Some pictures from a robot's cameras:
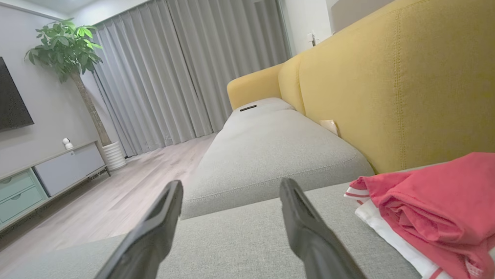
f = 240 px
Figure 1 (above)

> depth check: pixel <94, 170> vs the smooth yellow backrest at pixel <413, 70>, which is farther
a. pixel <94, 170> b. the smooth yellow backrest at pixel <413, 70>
a
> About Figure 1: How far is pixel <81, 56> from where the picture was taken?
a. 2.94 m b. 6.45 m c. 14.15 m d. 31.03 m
a
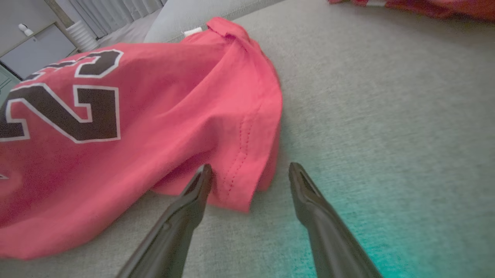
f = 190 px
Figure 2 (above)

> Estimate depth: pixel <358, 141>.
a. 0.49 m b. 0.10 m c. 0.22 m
b
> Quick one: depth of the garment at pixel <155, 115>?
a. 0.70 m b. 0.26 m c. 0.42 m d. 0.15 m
d
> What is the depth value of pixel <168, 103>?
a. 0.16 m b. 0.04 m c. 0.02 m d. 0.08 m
a
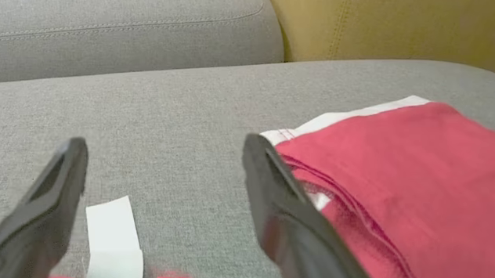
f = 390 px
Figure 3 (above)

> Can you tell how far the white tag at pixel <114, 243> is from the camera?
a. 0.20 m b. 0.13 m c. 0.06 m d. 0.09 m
a
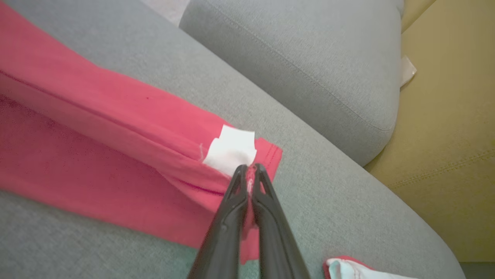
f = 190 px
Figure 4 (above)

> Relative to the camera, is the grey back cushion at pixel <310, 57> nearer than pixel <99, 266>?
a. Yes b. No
b
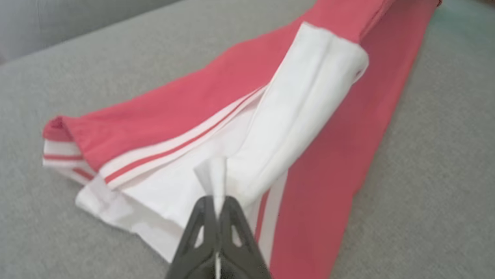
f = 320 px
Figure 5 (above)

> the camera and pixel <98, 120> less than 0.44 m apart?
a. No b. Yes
b
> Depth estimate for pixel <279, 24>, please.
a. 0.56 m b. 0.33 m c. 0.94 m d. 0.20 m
b
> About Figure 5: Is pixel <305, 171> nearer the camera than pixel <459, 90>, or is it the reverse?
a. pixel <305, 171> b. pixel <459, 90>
a
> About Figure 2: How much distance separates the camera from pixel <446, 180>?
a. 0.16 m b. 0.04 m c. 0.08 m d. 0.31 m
c
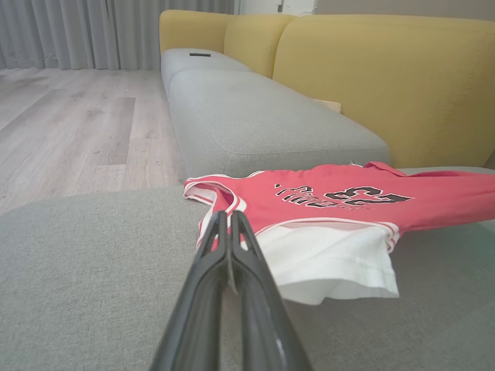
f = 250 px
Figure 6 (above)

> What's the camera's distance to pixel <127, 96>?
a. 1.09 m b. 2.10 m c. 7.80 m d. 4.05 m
b
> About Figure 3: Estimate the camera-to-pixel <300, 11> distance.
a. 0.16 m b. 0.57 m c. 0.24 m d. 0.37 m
b
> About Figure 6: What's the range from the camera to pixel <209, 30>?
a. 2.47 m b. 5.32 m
a
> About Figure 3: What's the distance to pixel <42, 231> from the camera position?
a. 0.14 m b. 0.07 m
b
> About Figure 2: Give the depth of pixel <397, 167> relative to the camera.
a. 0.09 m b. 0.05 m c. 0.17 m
a
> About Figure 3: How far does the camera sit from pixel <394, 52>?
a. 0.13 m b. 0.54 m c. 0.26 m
b
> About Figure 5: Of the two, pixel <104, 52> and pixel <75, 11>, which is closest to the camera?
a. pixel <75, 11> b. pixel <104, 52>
b
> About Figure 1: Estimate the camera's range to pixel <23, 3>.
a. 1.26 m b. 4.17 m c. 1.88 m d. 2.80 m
d
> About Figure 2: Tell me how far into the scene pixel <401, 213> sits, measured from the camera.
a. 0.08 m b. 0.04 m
a
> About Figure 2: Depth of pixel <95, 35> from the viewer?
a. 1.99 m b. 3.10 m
b
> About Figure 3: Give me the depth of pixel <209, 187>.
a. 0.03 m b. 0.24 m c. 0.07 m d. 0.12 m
b
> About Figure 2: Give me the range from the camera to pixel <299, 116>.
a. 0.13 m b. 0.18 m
a
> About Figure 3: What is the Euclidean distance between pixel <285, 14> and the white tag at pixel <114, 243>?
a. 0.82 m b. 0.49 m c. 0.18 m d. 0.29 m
b
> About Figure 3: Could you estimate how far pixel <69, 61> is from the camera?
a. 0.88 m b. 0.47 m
b
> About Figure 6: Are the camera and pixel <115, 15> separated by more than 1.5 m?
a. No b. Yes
b
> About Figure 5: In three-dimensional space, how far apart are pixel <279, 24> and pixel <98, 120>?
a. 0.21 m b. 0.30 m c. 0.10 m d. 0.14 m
a
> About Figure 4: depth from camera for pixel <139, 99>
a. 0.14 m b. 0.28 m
a
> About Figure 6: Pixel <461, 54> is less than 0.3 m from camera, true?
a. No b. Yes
a
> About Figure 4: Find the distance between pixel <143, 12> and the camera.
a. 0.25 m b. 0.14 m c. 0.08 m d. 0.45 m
a
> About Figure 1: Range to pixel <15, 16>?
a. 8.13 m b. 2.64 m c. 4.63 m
b
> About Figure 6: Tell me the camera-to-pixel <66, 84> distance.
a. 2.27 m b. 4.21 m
a
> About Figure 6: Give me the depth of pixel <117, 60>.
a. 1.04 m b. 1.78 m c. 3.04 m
c
